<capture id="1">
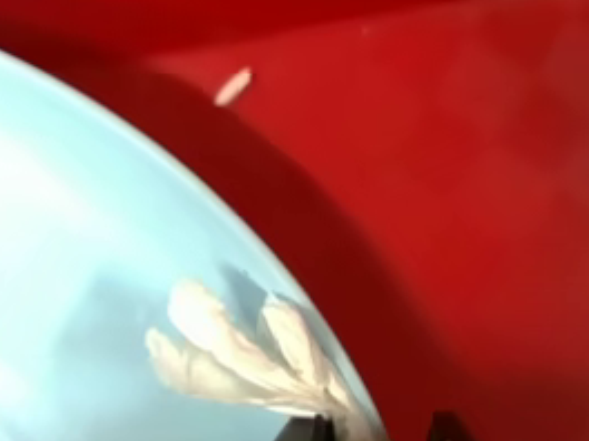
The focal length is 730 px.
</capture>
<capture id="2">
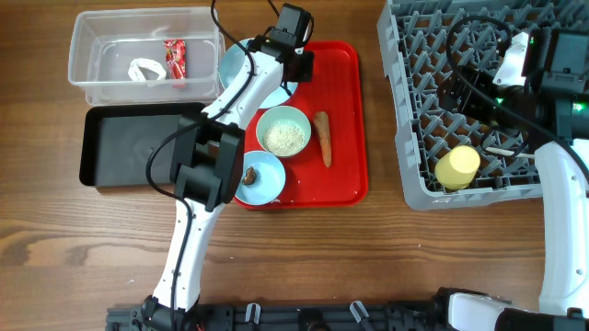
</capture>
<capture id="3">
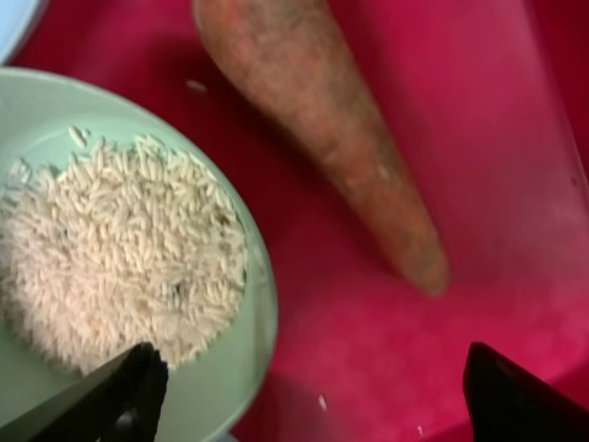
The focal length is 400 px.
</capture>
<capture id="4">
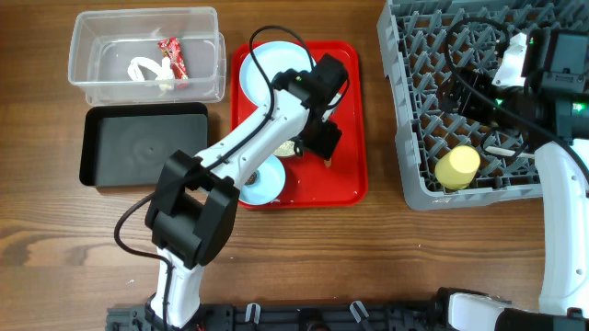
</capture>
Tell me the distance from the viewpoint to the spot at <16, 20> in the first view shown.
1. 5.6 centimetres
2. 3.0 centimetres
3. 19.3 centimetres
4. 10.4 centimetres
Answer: 4
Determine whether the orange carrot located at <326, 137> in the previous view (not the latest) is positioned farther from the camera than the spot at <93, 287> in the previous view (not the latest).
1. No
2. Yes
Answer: 1
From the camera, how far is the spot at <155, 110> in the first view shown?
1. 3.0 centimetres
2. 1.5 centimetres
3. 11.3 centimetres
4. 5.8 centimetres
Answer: 3
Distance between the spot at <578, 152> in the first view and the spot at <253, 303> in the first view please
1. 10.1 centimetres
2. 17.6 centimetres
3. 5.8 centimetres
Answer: 3
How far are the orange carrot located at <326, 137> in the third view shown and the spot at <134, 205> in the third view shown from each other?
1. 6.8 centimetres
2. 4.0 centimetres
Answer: 1
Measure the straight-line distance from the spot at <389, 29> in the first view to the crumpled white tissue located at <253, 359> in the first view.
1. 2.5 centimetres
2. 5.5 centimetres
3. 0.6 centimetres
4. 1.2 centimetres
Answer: 2
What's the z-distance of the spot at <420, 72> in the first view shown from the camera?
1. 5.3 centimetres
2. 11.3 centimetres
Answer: 2
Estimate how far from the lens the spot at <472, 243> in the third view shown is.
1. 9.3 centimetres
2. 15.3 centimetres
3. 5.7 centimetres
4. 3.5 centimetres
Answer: 2
